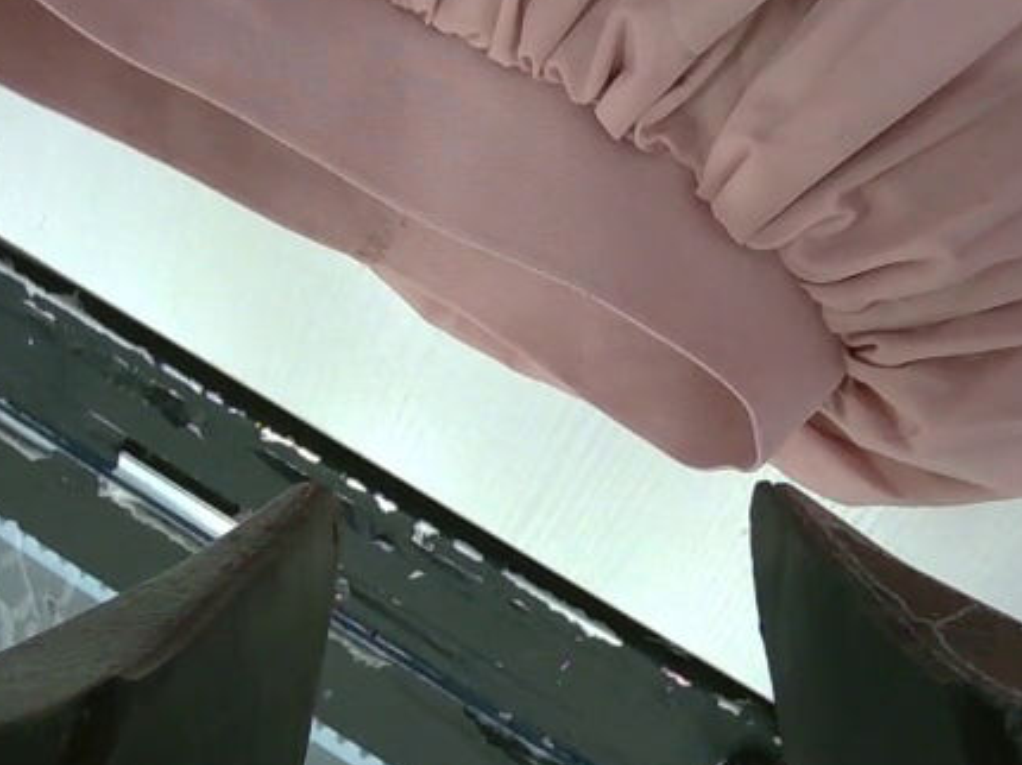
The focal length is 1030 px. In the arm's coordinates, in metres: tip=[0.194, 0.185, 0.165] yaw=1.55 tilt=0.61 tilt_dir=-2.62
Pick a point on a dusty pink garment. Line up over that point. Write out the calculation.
Dusty pink garment: pixel (973, 150)
Going straight down, the gripper lands at: (674, 332)
Offset right in the image ≈ 0.055 m
Offset up in the image ≈ 0.037 m
Image right, in the arm's axes = (cos(yaw), sin(yaw)) = (cos(1.55), sin(1.55)) = (0.021, 1.000)
Image up, in the arm's axes = (-sin(yaw), cos(yaw)) = (-1.000, 0.021)
Move = offset right · image right + offset up · image up = 0.055 · (0.021, 1.000) + 0.037 · (-1.000, 0.021) = (-0.036, 0.056) m
Target = tip + move = (0.194, 0.185) + (-0.036, 0.056) = (0.158, 0.241) m
Distance to move = √((-0.036)² + 0.056²) = 0.067 m
Already lined up (within 0.02 m)? 0.067 ≥ 0.02, so no
